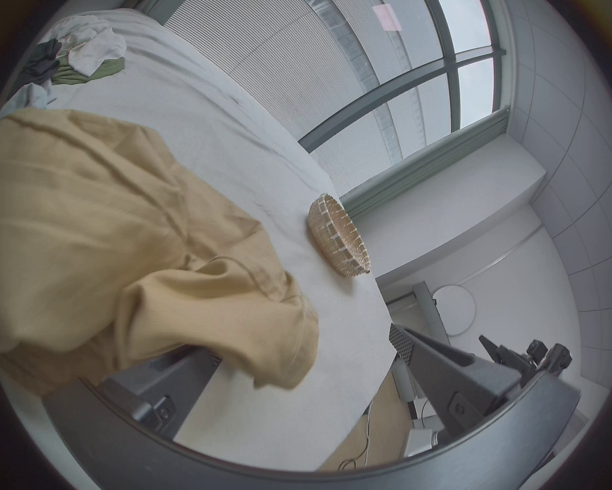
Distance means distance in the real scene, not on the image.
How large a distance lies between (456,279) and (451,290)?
16.4cm

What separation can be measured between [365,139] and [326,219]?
50.95 inches

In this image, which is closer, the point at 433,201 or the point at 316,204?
the point at 316,204

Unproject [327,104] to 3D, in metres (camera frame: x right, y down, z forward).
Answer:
(0.159, -1.074, 1.045)

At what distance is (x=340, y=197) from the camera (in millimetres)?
1757

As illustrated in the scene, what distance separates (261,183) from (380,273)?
1.679 metres

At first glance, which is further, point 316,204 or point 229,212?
point 316,204

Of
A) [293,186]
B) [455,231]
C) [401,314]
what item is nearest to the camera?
[293,186]

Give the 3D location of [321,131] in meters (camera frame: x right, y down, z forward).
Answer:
(0.124, -0.894, 1.163)

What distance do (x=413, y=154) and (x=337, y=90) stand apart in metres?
0.985

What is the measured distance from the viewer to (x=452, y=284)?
171.5 centimetres

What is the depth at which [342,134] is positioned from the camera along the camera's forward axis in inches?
46.84

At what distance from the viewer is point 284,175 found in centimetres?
50.8

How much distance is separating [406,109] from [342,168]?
78.9 cm

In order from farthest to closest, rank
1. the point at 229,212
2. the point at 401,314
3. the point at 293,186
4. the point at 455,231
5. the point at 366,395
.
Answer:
1. the point at 401,314
2. the point at 455,231
3. the point at 293,186
4. the point at 366,395
5. the point at 229,212

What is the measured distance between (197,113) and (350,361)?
2.055 feet

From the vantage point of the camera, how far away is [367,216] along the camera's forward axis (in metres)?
1.909

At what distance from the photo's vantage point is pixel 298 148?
3.177ft

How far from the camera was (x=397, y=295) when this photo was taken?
80.99 inches

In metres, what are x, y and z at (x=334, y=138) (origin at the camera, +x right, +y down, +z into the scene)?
(0.232, -0.861, 1.207)

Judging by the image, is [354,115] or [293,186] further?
[354,115]

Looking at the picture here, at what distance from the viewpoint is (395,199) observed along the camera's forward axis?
1.774 metres

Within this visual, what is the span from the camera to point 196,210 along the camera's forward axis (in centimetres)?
15.0
